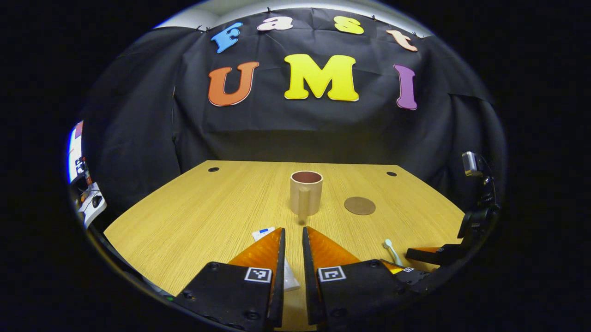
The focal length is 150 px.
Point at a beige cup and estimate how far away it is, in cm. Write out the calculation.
Pixel: (306, 179)
Endpoints: (290, 195), (320, 196)
Apparent span = √((320 − 290)² + (196 − 195)²) = 30 px
Physical span ≈ 6.3 cm
Depth = focal length × physical span / apparent span = 150 × 6.3 / 30 = 31.5 cm
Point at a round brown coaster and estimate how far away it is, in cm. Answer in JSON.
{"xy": [360, 205], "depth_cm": 33.9}
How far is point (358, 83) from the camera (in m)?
0.53
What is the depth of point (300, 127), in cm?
63.4
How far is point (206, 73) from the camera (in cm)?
54.1
